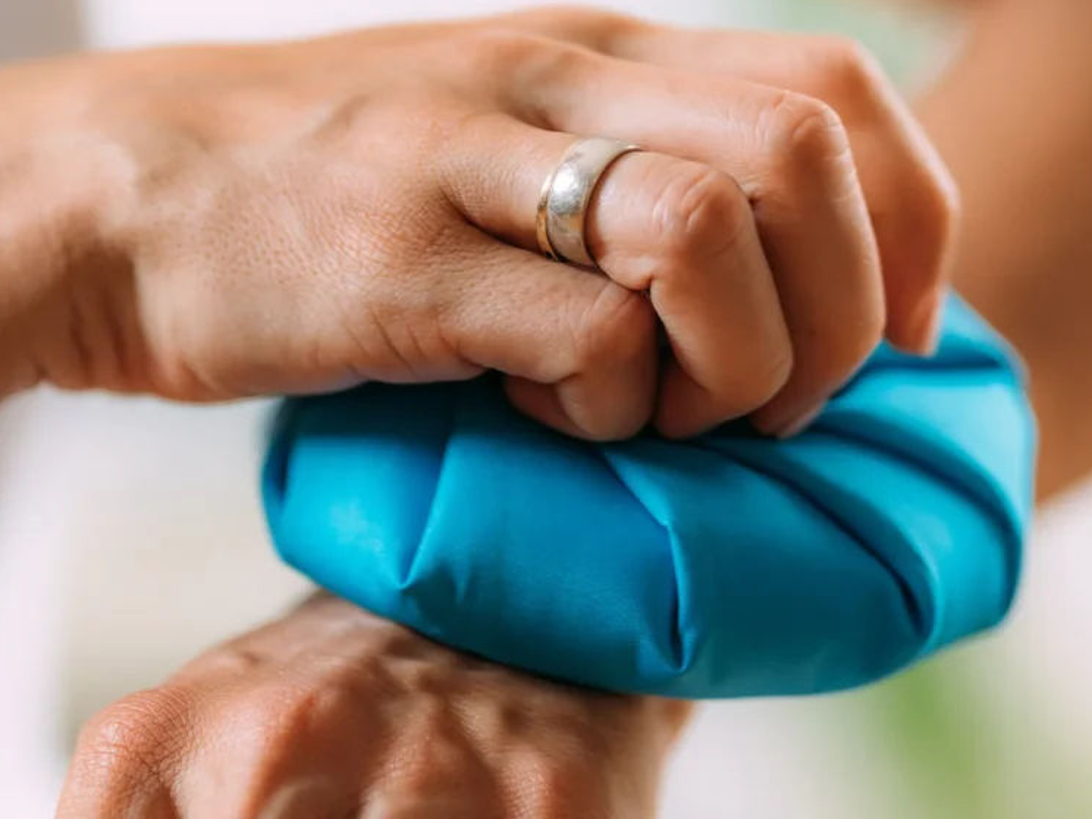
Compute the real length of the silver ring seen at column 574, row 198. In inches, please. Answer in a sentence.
My estimate is 0.8 inches.
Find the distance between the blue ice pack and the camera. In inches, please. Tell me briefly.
Maybe 13.0 inches.
